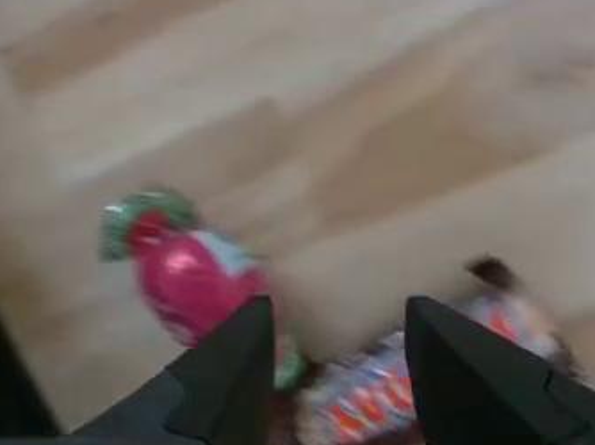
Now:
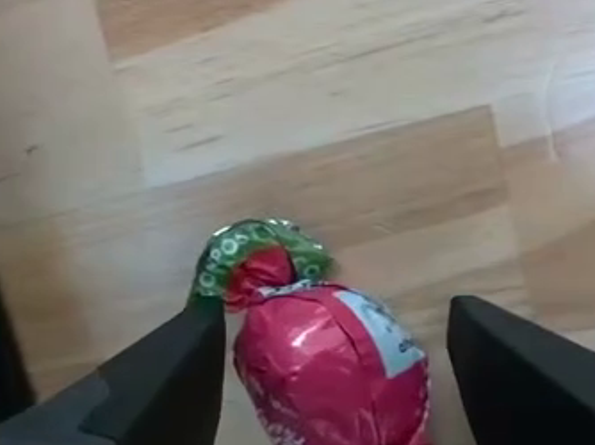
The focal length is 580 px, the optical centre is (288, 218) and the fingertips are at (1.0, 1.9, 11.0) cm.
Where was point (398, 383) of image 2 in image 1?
[240, 282]
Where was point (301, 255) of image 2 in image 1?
[172, 213]
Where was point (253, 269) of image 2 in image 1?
[143, 228]
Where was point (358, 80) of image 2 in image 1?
[186, 93]
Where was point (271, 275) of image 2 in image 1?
[155, 229]
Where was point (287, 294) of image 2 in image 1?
[167, 240]
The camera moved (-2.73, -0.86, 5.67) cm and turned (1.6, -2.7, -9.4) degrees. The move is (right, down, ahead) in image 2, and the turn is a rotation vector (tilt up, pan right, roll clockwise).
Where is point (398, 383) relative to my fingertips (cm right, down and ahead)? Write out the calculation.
In image 1: (240, 282)
Lens distortion: small
With the camera's turn undone = (240, 282) rotated by (-1.6, 2.7, 9.4) degrees = (256, 292)
Parallax in x = 256 − 398 = -142 px
Pixels from centre = 256 − 288 = -32 px
Depth = (focal length × move right − pixels from centre × move ahead) ÷ parallax = (580 × (-2.73) − (-32) × 5.67) ÷ (-142) = (-1583.4 − (-181.44)) ÷ (-142) = -1401.96 ÷ (-142) = 9.9 cm
Right of the camera = (x − centre x) × depth ÷ focal length = (398 − 288) × 9.9 ÷ 580 = 1.9 cm
Down from the camera = (y − centre y) × depth ÷ focal length = (383 − 218) × 9.9 ÷ 580 = 2.8 cm
Offset = (right, down, depth) − fingertips = (1.9, 2.8, 9.9) − (1.0, 1.9, 11.0) = (0.9, 0.9, -1.1) cm
Between the fingers? yes
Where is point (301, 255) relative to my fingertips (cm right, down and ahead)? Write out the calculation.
In image 1: (172, 213)
Lens distortion: small
With the camera's turn undone = (172, 213) rotated by (-1.6, 2.7, 9.4) degrees = (201, 213)
Parallax in x = 201 − 301 = -100 px
Pixels from centre = 201 − 288 = -87 px
Depth = (focal length × move right − pixels from centre × move ahead) ÷ parallax = (580 × (-2.73) − (-87) × 5.67) ÷ (-100) = (-1583.4 − (-493.29)) ÷ (-100) = -1090.11 ÷ (-100) = 10.9 cm
Right of the camera = (x − centre x) × depth ÷ focal length = (301 − 288) × 10.9 ÷ 580 = 0.2 cm
Down from the camera = (y − centre y) × depth ÷ focal length = (255 − 218) × 10.9 ÷ 580 = 0.7 cm
Offset = (right, down, depth) − fingertips = (0.2, 0.7, 10.9) − (1.0, 1.9, 11.0) = (-0.8, -1.2, -0.1) cm
Between the fingers? maybe
